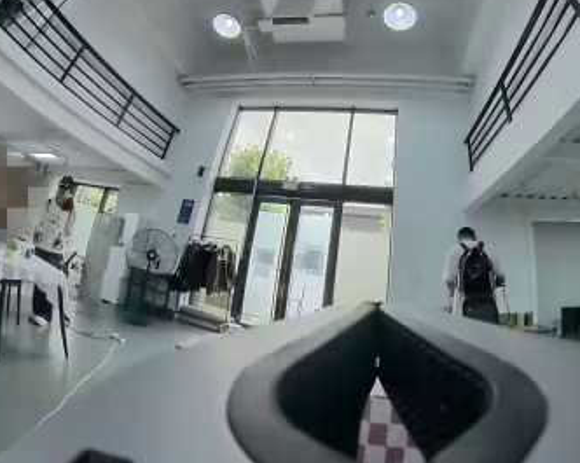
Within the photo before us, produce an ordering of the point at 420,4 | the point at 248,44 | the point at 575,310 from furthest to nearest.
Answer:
the point at 248,44
the point at 420,4
the point at 575,310

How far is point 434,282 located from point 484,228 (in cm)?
121.0

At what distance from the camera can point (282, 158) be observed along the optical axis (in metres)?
5.104

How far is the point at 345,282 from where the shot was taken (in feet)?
14.153

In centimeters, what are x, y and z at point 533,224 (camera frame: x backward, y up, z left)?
(-317.8, -8.9, -394.1)

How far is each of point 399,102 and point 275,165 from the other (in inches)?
107.34

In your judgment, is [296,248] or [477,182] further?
[296,248]

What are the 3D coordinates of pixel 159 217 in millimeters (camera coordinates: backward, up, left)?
(-5412, 208, 2631)

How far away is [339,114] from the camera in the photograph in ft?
16.072

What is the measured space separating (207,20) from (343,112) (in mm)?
3767

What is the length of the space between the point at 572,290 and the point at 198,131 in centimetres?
781.1

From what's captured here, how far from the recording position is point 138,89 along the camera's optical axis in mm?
4616

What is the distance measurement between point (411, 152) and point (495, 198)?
165.8 cm

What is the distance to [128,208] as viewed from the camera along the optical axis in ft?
18.889

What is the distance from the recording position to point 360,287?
4212 mm

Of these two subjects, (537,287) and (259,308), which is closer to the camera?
(537,287)

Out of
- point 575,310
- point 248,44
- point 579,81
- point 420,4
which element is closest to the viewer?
point 579,81

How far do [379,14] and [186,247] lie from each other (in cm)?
551.1

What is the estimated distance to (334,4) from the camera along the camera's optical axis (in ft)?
10.489

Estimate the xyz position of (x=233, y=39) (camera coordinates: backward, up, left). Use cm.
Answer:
(-516.3, 423.2, 155.6)

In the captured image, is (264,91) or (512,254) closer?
(512,254)

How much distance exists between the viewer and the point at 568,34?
0.903 metres

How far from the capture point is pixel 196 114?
5.699 meters
